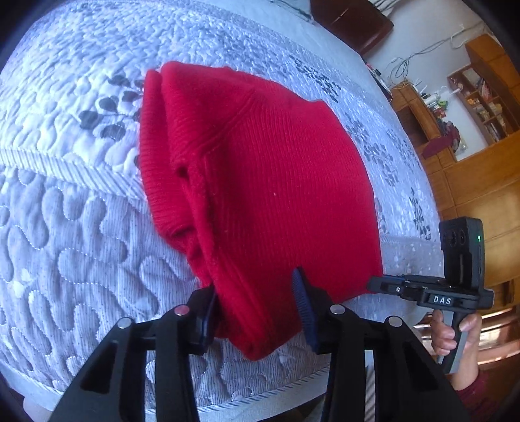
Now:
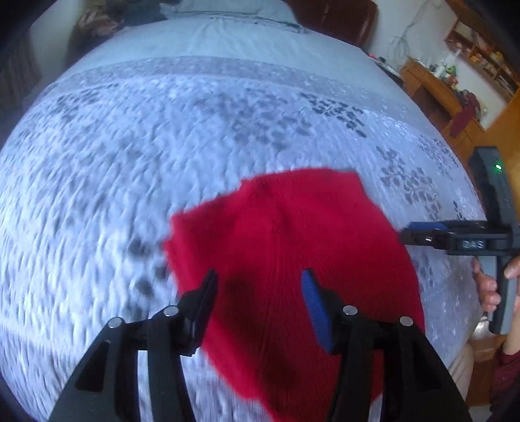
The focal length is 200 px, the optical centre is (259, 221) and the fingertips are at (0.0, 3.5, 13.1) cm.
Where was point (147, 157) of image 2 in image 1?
[149, 43]
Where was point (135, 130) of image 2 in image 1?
[146, 28]
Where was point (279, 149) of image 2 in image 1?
[259, 73]
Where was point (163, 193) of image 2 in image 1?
[156, 61]
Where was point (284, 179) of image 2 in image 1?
[258, 81]
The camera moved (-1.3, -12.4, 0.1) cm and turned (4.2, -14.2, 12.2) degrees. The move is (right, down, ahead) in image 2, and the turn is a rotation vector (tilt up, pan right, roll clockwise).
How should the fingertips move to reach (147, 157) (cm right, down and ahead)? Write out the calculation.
In image 1: (149, 43)
Lens distortion: too large to triangulate
Depth ≈ 21.6 cm
Right of the camera ≈ -14.3 cm
Down from the camera ≈ -8.0 cm
Offset = (right, down, depth) − fingertips = (-14.3, -8.0, 21.6) − (0.0, 3.5, 13.1) = (-14.3, -11.5, 8.5) cm
Is that point where the fingertips would close? no
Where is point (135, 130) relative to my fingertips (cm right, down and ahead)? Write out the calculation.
In image 1: (146, 28)
Lens distortion: too large to triangulate
Depth ≈ 22.9 cm
Right of the camera ≈ -18.1 cm
Down from the camera ≈ -13.3 cm
Offset = (right, down, depth) − fingertips = (-18.1, -13.3, 22.9) − (0.0, 3.5, 13.1) = (-18.1, -16.8, 9.8) cm
Is that point where the fingertips would close? no
